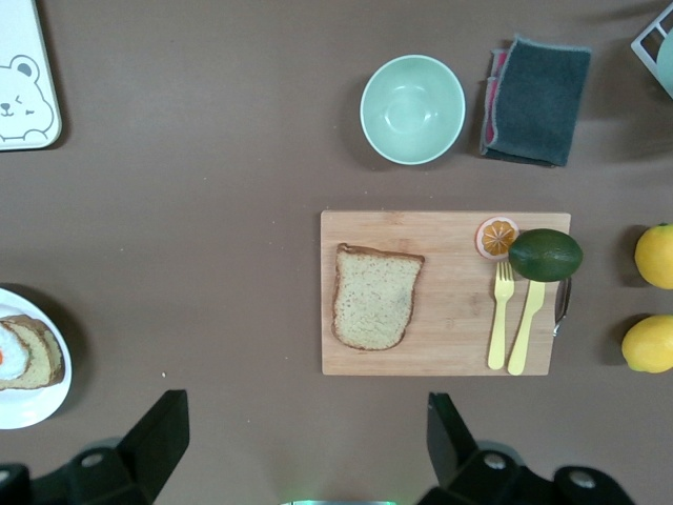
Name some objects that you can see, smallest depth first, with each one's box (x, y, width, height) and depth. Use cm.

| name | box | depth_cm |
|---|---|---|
| green avocado | [509, 228, 75, 54] | 48.7 |
| dark green cloth | [482, 37, 109, 129] | 49.2 |
| mint green bowl | [360, 55, 105, 110] | 50.2 |
| white bear tray | [0, 0, 61, 150] | 51.9 |
| orange slice | [476, 217, 43, 43] | 53.4 |
| yellow lemon | [621, 315, 52, 58] | 53.5 |
| yellow fork | [488, 261, 26, 108] | 54.5 |
| bread slice | [0, 315, 64, 75] | 54.8 |
| yellow fork | [508, 281, 38, 95] | 55.5 |
| bread slice | [332, 243, 93, 107] | 55.6 |
| wooden cutting board | [321, 210, 249, 166] | 57.4 |
| white plate | [0, 288, 72, 141] | 60.2 |

